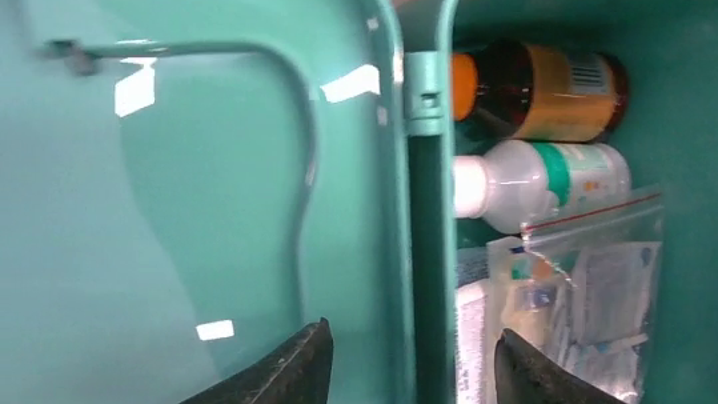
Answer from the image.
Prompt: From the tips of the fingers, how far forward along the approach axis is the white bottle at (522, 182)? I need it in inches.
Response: 3.9 inches

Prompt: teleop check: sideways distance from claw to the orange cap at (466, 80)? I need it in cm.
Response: Right 2.2 centimetres

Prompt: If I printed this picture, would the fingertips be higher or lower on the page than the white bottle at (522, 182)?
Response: Lower

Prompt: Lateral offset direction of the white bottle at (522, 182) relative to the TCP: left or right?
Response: Right

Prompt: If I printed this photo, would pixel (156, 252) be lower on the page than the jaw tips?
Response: No

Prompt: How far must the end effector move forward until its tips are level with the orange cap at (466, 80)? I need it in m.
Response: 0.122 metres

